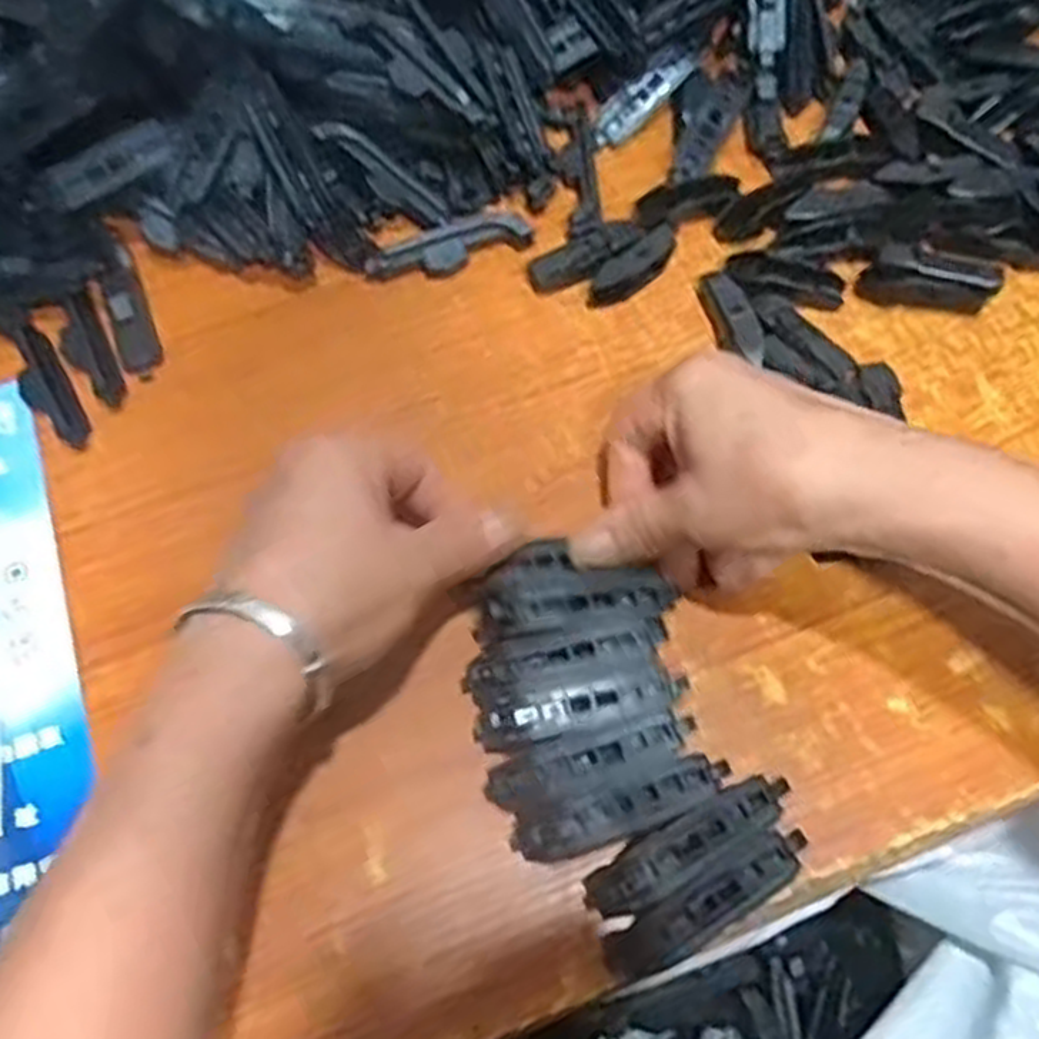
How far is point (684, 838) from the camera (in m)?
0.36
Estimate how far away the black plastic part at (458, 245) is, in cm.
47.2
